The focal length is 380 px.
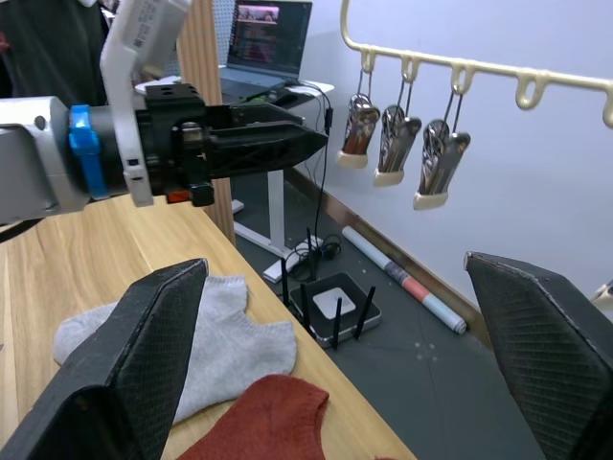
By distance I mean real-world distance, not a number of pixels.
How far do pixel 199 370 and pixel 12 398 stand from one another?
0.146m

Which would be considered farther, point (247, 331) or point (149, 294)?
point (247, 331)

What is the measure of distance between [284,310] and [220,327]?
6.7 centimetres

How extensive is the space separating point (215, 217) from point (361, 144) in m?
0.358

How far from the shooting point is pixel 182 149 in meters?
0.186

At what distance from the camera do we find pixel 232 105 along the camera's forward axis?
226 millimetres

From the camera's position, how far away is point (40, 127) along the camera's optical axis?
0.160m

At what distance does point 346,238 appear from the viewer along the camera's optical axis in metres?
1.547

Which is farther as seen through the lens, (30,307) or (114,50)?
(30,307)

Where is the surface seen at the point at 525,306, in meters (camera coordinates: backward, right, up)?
(-0.078, 0.046, -0.016)

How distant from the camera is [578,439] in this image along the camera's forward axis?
6.4 cm

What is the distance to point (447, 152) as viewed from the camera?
10.34 inches

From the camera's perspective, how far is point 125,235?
48.6 cm

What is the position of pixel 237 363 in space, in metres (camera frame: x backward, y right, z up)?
(-0.315, -0.059, -0.114)

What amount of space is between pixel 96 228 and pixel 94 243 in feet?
0.124

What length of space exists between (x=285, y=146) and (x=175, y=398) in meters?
0.151

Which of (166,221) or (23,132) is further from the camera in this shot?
(166,221)

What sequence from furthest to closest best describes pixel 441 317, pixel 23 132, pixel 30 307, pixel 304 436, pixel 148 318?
pixel 441 317, pixel 30 307, pixel 304 436, pixel 23 132, pixel 148 318

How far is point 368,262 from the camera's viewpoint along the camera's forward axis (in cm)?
142.5

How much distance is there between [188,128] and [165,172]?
0.026 m

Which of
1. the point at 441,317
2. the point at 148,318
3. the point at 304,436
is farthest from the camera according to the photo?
the point at 441,317

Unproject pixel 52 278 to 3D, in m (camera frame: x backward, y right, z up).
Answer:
(-0.411, -0.285, -0.055)

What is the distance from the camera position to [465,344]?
44.22 inches
